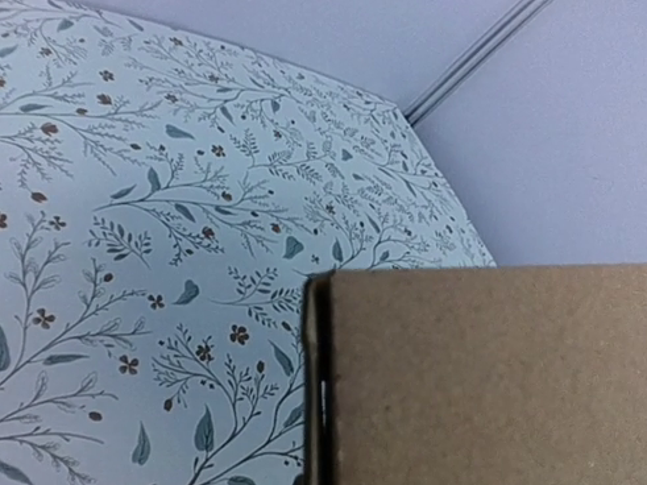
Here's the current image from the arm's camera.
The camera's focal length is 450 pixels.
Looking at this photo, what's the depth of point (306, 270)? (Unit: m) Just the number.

0.423

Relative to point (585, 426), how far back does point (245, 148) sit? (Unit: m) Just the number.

0.423

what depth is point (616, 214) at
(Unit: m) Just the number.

0.639

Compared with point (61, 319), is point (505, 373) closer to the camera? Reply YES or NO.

YES

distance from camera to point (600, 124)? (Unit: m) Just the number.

0.658

